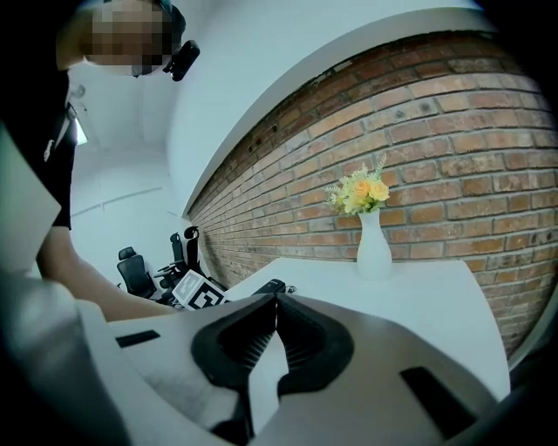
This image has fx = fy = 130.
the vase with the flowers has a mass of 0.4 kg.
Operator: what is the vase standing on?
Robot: it's standing on a white table.
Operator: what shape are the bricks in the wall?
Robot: rectangular
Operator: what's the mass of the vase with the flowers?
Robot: the vase with the flowers has a mass of 0.4 kg.
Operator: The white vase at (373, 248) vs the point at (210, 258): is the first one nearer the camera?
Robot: yes
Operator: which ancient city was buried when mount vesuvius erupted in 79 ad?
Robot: pompeii was buried by the eruption, along with nearby towns like herculaneum.
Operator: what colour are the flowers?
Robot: yellow and orange
